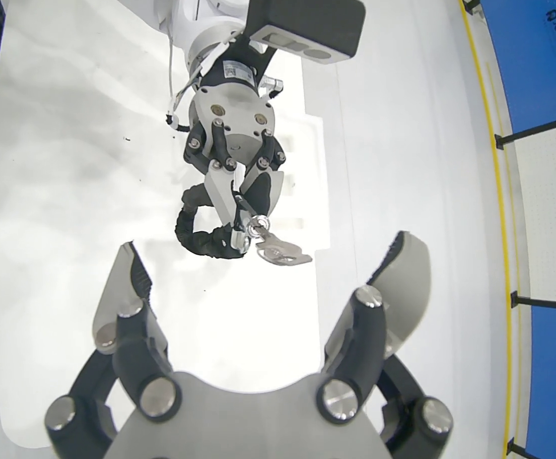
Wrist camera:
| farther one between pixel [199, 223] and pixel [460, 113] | pixel [460, 113] |
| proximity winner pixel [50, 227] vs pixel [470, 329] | pixel [50, 227] |
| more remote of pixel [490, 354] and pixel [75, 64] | pixel [490, 354] |
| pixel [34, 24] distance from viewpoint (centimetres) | 35.1 |
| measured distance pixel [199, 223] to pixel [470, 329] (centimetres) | 228.8 |
